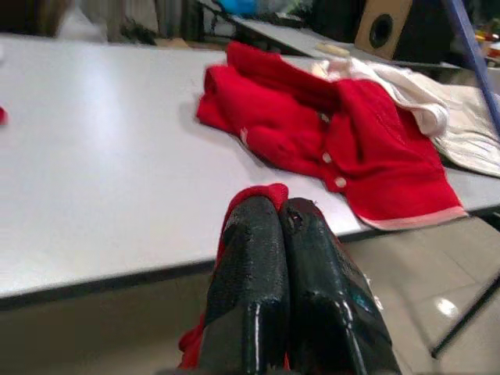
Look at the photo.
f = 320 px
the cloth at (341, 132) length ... 0.368 m.
